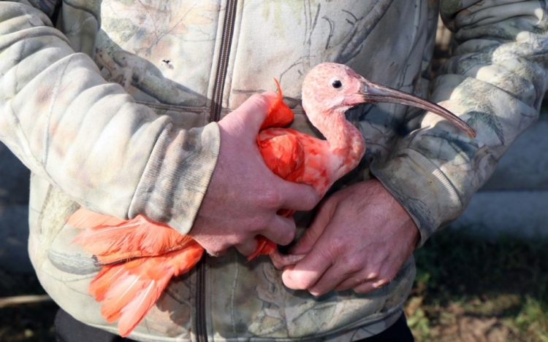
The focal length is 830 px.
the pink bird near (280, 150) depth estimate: 81 cm.
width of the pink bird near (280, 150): 11 cm.
